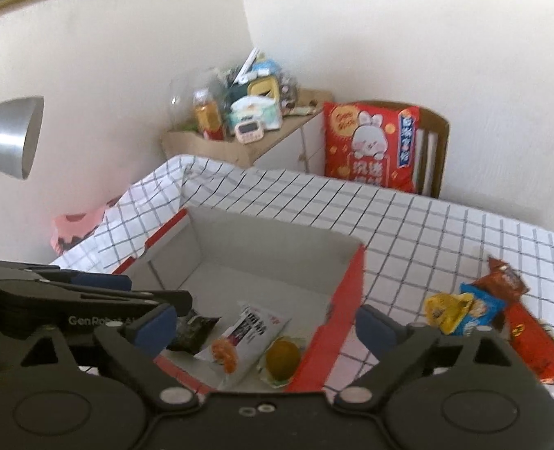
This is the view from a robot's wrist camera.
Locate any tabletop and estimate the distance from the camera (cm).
<438, 228>, 48.2 cm
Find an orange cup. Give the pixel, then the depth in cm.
not in the image
